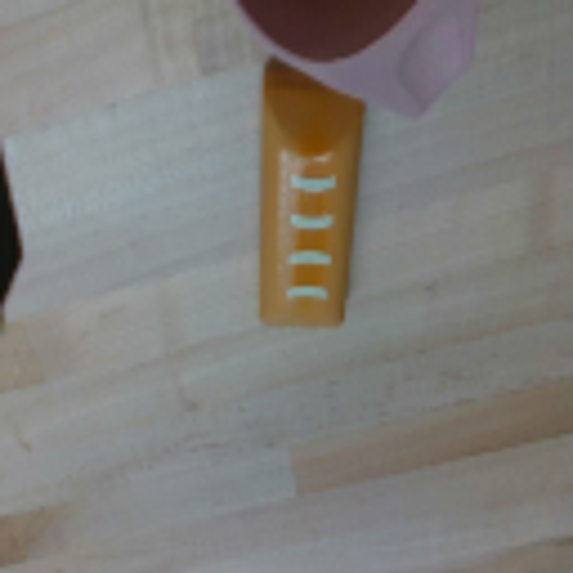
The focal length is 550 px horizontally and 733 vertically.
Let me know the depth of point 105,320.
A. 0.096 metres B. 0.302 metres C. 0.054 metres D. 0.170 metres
B

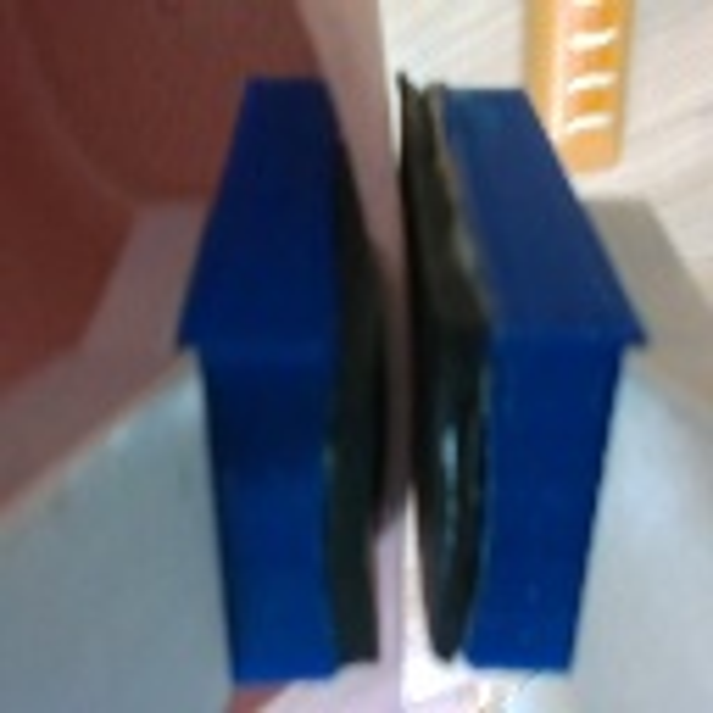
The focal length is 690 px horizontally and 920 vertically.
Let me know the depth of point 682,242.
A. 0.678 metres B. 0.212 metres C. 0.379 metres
C

